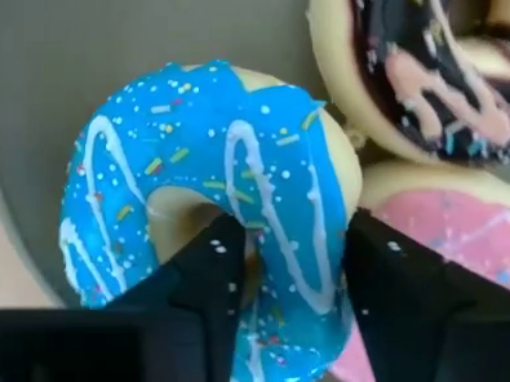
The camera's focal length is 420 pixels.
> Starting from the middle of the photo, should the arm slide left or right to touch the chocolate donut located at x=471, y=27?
right
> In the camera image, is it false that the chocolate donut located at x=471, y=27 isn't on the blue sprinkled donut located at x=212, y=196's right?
yes
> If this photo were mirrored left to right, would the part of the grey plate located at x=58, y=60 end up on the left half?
no
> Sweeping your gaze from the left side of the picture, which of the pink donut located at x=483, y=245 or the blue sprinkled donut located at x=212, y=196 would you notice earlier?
the blue sprinkled donut
